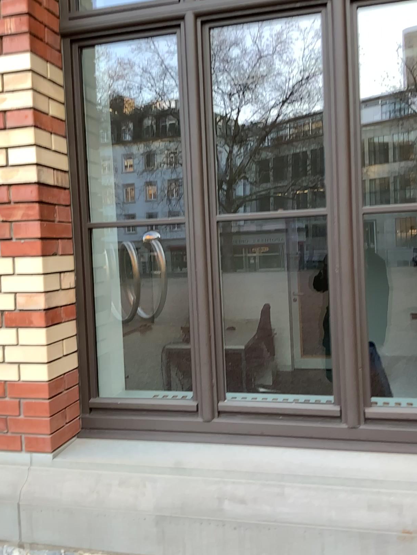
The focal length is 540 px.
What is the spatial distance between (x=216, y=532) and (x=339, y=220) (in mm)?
1188

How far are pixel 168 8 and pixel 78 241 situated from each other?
1.02 metres

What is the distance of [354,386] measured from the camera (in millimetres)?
2063

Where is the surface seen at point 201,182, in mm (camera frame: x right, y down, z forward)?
(-29, -379, 2151)

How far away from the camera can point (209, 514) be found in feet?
6.22

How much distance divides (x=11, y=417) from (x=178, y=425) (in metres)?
0.66

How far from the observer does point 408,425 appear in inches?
80.0

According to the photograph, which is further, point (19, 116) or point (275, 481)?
point (19, 116)

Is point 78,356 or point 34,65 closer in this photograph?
point 34,65

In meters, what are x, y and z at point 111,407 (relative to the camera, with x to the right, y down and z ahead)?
(-0.41, 0.55, 2.34)

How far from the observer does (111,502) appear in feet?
6.54

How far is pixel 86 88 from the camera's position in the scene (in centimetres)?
248

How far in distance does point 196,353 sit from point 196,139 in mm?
859

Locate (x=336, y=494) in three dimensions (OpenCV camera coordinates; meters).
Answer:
(0.43, 0.72, 1.82)

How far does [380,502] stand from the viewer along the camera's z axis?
1.78 meters

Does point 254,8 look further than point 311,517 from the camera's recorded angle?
Yes

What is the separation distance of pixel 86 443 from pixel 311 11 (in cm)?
192

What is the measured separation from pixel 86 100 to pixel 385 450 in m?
1.95

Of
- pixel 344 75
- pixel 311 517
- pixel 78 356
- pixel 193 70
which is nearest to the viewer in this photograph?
pixel 311 517

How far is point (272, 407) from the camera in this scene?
7.15 feet

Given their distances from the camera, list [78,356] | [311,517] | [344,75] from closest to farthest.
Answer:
[311,517]
[344,75]
[78,356]

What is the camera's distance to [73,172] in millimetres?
2305

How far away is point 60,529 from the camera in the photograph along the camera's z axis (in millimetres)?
2027
